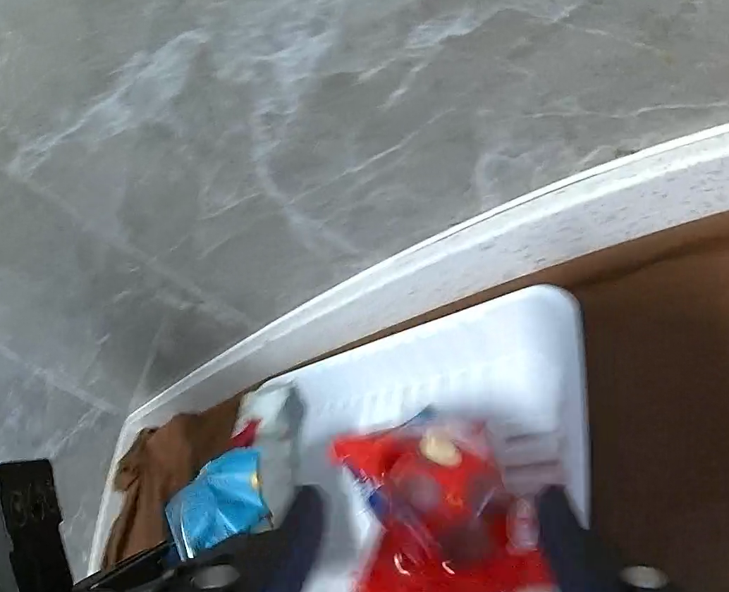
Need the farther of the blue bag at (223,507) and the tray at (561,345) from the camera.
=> blue bag
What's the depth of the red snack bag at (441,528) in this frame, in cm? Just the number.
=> 14.1
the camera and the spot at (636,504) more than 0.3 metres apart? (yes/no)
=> no
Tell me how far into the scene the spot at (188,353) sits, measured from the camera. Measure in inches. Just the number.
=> 16.2
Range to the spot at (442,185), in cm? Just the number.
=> 21.3
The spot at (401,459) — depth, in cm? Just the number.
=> 16.0
